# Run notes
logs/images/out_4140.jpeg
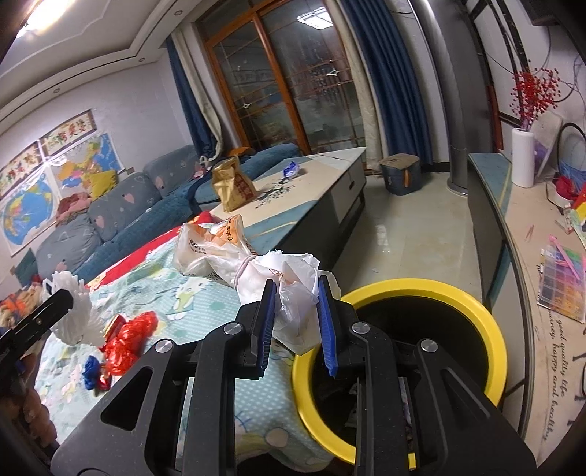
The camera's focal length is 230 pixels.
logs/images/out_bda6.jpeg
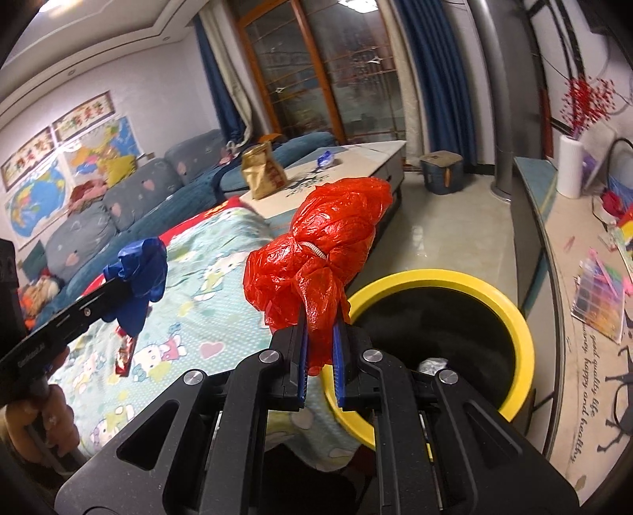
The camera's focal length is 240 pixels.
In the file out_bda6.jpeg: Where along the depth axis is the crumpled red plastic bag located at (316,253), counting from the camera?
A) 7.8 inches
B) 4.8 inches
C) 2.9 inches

B) 4.8 inches

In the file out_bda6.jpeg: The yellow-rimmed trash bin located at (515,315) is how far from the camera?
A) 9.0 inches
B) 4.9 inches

A) 9.0 inches

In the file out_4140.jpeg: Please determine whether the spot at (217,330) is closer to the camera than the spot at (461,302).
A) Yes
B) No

A) Yes

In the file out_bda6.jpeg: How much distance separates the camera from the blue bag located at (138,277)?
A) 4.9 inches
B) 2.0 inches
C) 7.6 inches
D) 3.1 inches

A) 4.9 inches

